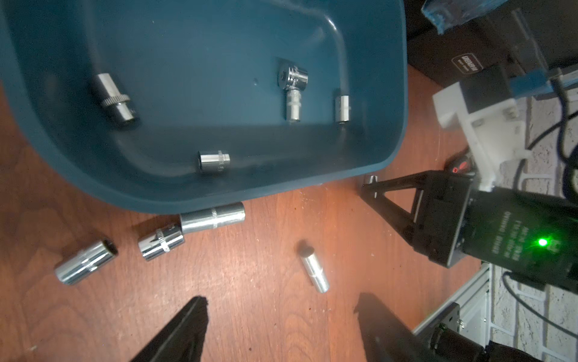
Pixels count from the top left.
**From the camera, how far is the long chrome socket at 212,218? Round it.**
I'd say 15 centimeters.

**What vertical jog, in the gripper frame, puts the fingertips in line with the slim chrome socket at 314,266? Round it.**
Shift 8 centimeters down.

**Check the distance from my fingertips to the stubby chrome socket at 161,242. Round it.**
The stubby chrome socket at 161,242 is 9 centimeters away.

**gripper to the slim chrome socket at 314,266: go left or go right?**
Should be right.

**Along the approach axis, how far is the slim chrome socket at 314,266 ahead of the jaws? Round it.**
It's 9 centimeters.

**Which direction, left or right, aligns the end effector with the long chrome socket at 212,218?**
It's left for the long chrome socket at 212,218.

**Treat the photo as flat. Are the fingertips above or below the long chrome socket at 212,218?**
In the photo, the fingertips are below the long chrome socket at 212,218.

